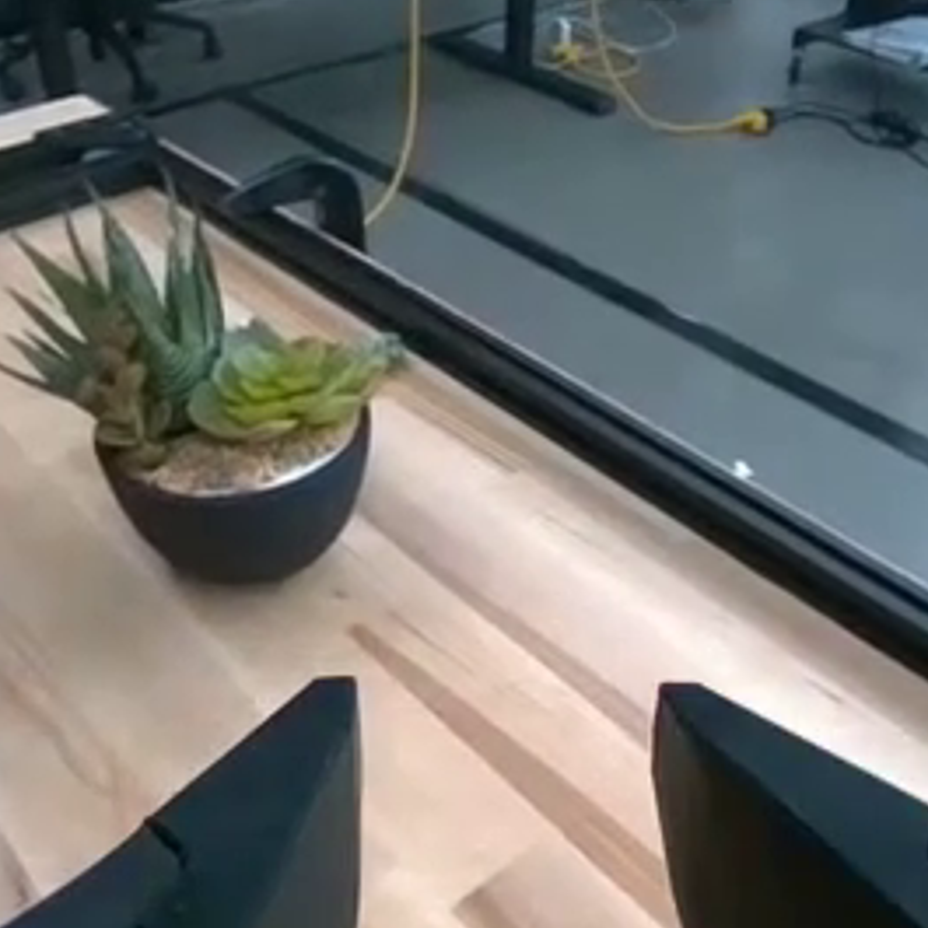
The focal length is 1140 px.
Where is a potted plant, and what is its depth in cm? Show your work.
Location: (229, 414)
Endpoints: (61, 309), (355, 499)
Size in the image = √((355 − 61)² + (499 − 309)²) = 350 px
Real size ≈ 12.8 cm
Distance from the camera = focal length × real size / size in the image = 1140 × 12.8 / 350 = 41.7 cm
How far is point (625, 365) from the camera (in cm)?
217.7
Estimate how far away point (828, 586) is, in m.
0.421
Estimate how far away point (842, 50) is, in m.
3.232
